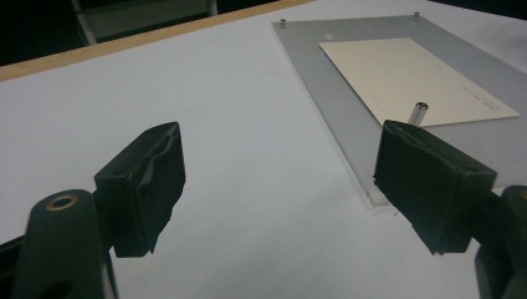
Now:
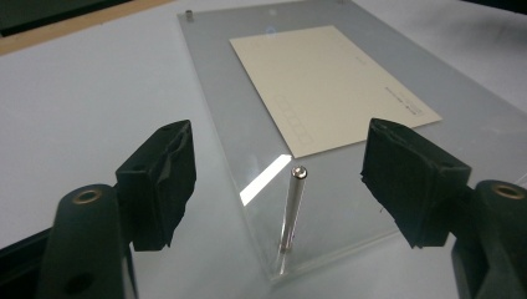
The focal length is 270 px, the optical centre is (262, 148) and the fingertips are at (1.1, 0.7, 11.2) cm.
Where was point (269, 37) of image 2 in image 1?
[353, 44]
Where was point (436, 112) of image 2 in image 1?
[513, 109]
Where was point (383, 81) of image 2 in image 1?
[460, 82]
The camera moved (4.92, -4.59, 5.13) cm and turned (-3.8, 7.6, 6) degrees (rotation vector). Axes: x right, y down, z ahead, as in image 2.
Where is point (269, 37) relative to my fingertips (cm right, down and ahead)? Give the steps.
In image 1: (353, 44)
Lens distortion: small
Without the rotation = (353, 44) rotated by (3.8, -7.6, -6) degrees = (305, 20)
Parallax in x = 305 - 269 = 36 px
Pixels from centre = 305 - 262 = 43 px
Depth = (focal length * move right - pixels from centre * move ahead) / parallax = (270 * 4.92 - 43 * 5.13) / 36 = (1328.4 - 220.59) / 36 = 1107.81 / 36 = 30.8 cm
Right of the camera = (x - centre x) * depth / focal length = (269 - 262) * 30.8 / 270 = 0.8 cm
Down from the camera = (y - centre y) * depth / focal length = (37 - 148) * 30.8 / 270 = -12.7 cm
Offset = (right, down, depth) - fingertips = (0.8, -12.7, 30.8) - (1.1, 0.7, 11.2) = (-0.3, -13.4, 19.6) cm
Between the fingers? no
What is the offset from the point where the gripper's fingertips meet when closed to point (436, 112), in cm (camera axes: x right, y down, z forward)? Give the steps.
In image 1: (513, 109)
Lens distortion: small
Without the rotation = (513, 109) rotated by (3.8, -7.6, -6) degrees = (451, 73)
Parallax in y = 73 - 112 = -39 px
Pixels from centre = 73 - 148 = -75 px
Depth = (focal length * move down - pixels from centre * move ahead) / parallax = (270 * (-4.59) - (-75) * 5.13) / (-39) = (-1239.3 - (-384.75)) / (-39) = -854.55 / (-39) = 21.9 cm
Right of the camera: about 14.3 cm
Down from the camera: about -3.0 cm
Offset = (right, down, depth) - fingertips = (14.3, -3.0, 21.9) - (1.1, 0.7, 11.2) = (13.2, -3.7, 10.7) cm
Between the fingers? no
